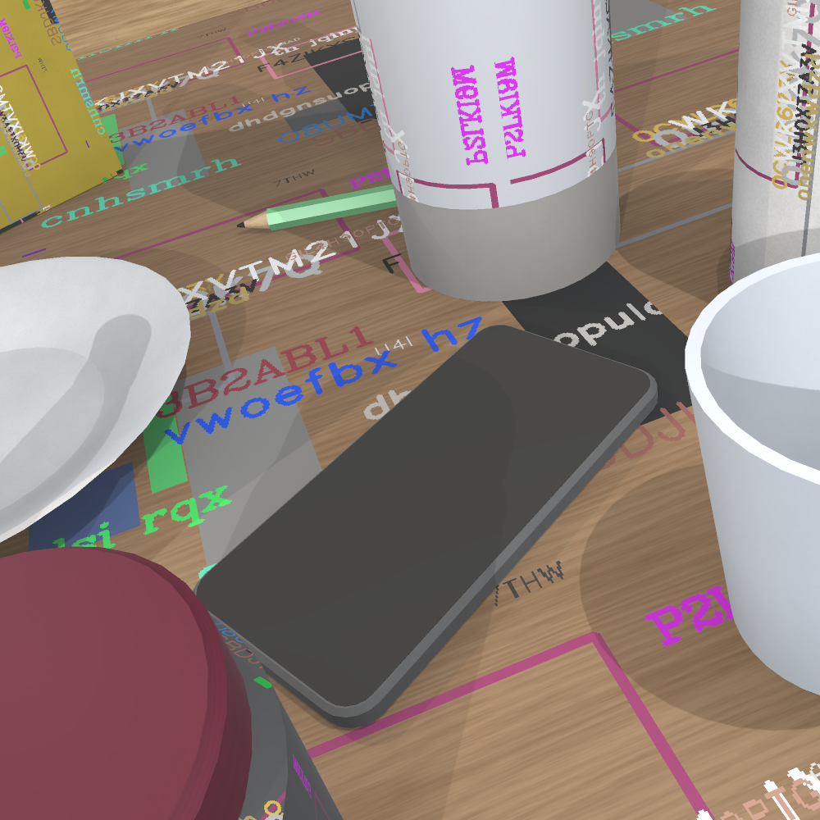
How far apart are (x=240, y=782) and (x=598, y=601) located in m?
0.135

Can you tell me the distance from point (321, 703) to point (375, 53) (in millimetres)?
210

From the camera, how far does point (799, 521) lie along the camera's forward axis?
0.530 feet

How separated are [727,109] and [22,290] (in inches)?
13.15

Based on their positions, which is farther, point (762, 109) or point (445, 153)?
point (445, 153)

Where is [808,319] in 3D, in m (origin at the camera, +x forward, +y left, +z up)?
(0.203, -0.090, 0.020)

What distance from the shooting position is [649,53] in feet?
1.625

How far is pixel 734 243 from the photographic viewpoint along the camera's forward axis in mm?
305

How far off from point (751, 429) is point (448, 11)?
0.158 meters

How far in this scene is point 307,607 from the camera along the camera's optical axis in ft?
0.793

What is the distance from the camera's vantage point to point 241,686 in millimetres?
132

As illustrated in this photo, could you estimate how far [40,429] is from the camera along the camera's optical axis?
13.15 inches

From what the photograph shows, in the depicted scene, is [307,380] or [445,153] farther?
[307,380]

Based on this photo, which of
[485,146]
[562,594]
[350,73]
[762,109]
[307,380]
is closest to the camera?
[562,594]

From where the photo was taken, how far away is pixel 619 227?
0.362 meters

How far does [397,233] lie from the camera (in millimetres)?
400

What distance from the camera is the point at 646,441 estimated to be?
0.275m

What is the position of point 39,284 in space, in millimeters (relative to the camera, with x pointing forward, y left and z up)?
(392, 161, 54)

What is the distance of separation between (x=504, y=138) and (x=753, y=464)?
0.577ft

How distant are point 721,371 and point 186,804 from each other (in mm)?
140

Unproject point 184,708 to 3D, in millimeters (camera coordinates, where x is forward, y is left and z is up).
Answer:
(119, 30, -39)

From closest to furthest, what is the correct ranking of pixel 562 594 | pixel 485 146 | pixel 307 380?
pixel 562 594 < pixel 485 146 < pixel 307 380
